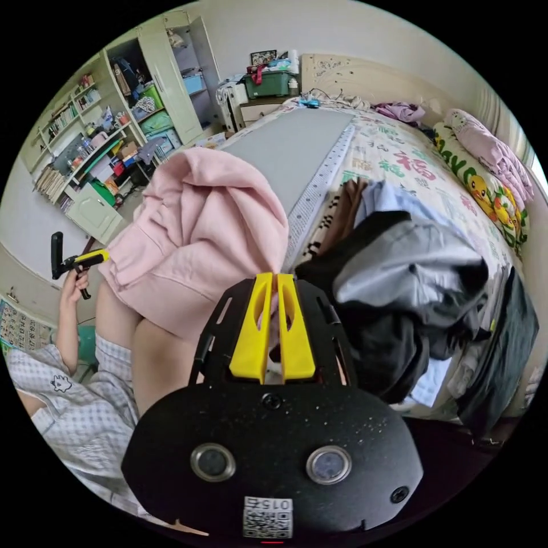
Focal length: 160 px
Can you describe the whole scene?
This is a cluttered bedroom seen through a wide round lens, with a black and yellow gripper in the foreground. Clothes are piled on a bed with a patterned cover, and a pink garment lies beside them. A person in checkered clothes sits at the left holding another black and yellow tool, with full shelves and cabinets behind.
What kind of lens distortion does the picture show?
It has a strong fisheye look, with a round view and black corners.
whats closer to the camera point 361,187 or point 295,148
Point 361,187
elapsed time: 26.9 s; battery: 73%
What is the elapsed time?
26.9 s
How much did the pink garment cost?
I can't tell from the photo.
